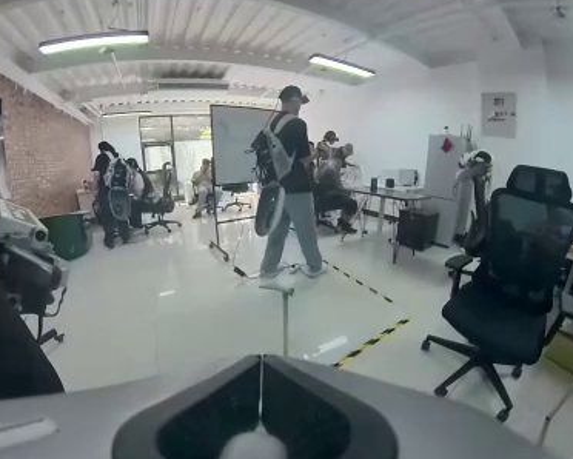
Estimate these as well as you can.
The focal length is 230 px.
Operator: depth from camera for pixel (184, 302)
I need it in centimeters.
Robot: 180.1 cm
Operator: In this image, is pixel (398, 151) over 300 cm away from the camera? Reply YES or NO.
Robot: YES
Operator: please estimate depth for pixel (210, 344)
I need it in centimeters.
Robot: 135.4 cm
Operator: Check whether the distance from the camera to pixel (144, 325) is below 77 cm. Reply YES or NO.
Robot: NO
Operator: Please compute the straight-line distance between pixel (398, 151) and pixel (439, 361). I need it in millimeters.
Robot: 3886 mm
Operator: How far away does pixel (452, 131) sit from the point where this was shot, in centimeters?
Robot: 319.6 cm
